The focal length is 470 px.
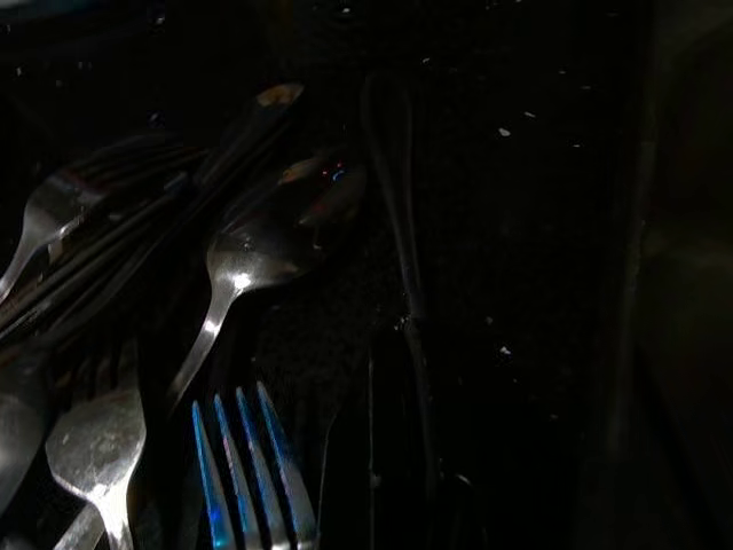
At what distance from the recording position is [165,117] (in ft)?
0.629

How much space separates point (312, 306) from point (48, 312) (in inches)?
2.92

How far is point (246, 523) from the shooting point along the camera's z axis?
80 mm

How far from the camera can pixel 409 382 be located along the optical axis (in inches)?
3.20

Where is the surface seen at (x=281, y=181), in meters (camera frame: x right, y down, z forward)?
(-0.025, -0.025, 0.135)

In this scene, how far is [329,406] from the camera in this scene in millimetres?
105

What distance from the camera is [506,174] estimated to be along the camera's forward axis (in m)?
0.128

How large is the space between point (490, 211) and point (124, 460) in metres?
0.103

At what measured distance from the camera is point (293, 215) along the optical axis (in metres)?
0.126

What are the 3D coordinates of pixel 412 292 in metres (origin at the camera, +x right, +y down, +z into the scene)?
(0.011, 0.007, 0.115)

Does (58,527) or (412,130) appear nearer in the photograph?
(58,527)

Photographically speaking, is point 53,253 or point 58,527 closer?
point 58,527

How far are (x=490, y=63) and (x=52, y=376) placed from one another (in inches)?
6.21

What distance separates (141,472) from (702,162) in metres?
0.161

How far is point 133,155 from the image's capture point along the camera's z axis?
0.478 feet

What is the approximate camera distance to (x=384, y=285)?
0.384 ft

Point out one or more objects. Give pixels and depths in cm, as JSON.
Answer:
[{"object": "fork", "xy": [266, 492], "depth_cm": 8.3}, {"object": "spoon", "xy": [276, 235], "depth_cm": 12.2}]
